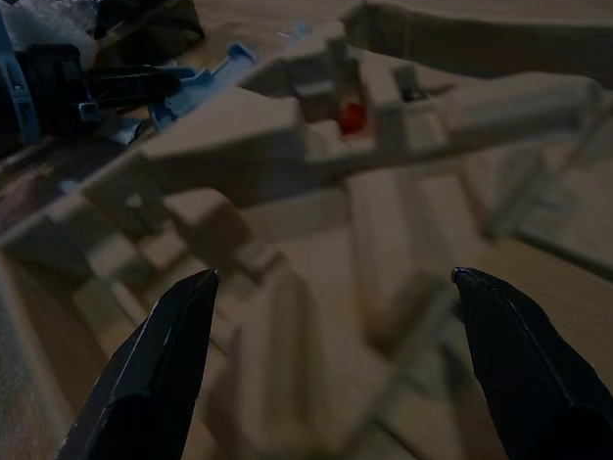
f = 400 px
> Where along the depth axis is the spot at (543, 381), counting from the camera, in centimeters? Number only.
6.9
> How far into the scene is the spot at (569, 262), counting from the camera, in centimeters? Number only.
14.6
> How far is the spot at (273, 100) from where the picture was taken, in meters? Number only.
0.215
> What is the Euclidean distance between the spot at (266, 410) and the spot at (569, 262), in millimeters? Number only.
119
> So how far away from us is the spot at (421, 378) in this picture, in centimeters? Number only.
12.9
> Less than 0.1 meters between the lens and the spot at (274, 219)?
No.
